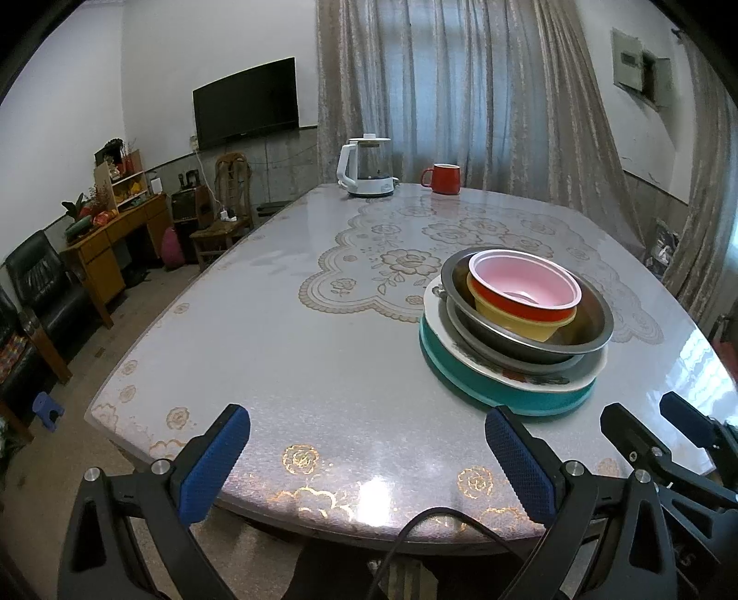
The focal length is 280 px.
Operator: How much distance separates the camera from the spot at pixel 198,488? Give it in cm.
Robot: around 6.1 cm
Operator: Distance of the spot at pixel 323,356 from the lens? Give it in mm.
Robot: around 269 mm
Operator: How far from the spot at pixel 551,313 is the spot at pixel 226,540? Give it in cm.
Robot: around 103.4 cm
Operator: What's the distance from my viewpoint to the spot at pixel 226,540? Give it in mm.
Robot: around 629 mm
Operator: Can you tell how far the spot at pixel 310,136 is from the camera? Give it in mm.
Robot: around 1760 mm
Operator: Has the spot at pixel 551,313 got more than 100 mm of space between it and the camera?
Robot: yep
